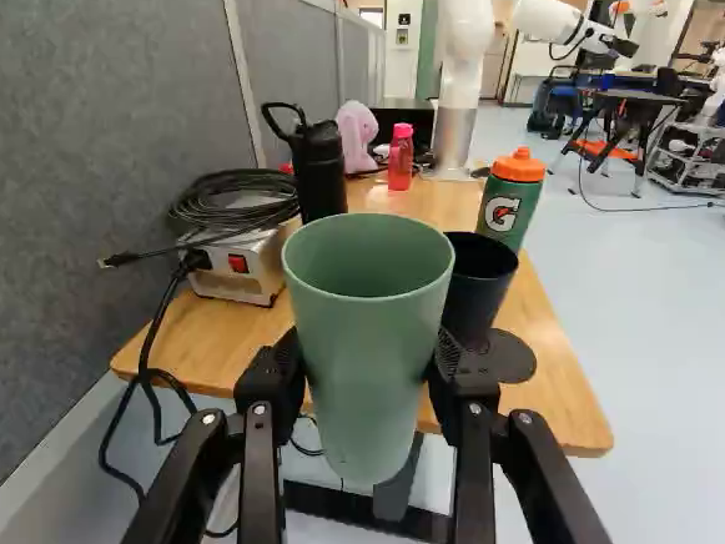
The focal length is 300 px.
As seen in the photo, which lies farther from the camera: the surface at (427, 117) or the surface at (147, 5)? The surface at (427, 117)
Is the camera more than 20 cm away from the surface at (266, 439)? No
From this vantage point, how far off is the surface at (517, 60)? Approx. 633.4 cm
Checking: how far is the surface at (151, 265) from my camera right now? Approx. 49.2 cm
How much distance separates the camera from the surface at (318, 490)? Approx. 82.6 cm
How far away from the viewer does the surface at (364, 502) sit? Approx. 79.9 cm
